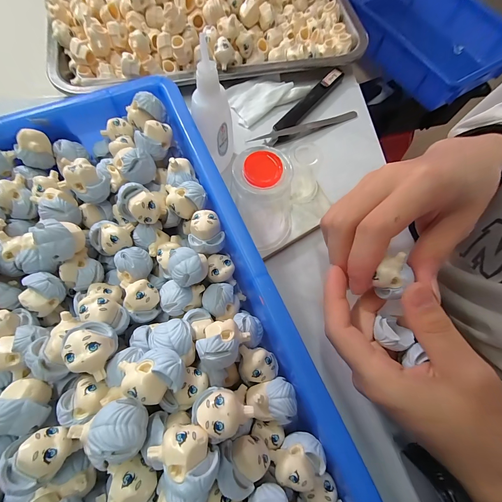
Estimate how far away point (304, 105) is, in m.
0.26
